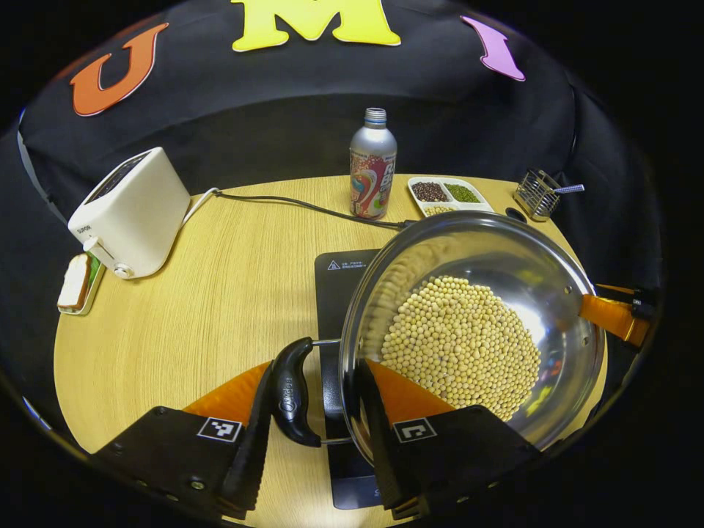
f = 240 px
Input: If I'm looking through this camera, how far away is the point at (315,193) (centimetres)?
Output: 41.3 cm or so.
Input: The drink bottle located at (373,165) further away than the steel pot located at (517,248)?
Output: yes
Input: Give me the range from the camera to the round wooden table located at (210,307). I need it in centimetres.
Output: I'd estimate 26.2 cm.
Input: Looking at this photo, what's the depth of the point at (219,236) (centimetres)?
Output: The depth is 34.0 cm.
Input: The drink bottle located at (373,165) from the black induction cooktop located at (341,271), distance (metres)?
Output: It's about 0.169 m.
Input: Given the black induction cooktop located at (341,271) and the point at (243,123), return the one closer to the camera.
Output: The black induction cooktop located at (341,271) sits closer.
